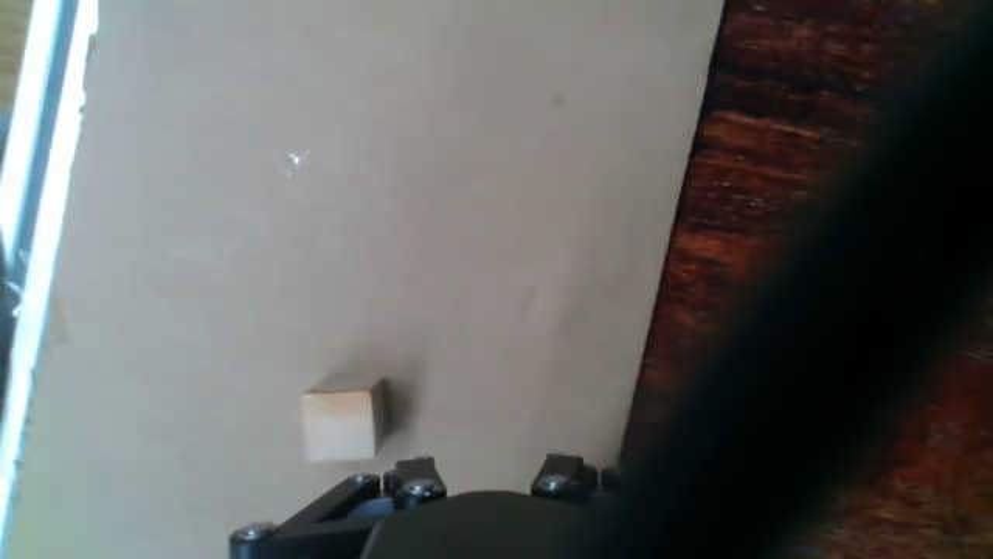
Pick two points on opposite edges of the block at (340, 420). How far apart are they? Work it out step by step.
Real size ~ 3.6 cm
Edge pixels: (303, 420), (385, 420)
Apparent size = 385 - 303 = 82 px
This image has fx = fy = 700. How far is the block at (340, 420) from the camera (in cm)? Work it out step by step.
Depth = focal length * real size / apparent size = 700 * 3.6 / 82 = 30.7 cm
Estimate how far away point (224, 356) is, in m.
0.34
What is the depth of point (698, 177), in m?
0.34
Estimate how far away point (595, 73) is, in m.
0.33
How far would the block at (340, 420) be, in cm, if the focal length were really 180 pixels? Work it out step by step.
Depth = focal length * real size / apparent size = 180 * 3.6 / 82 = 7.9 cm
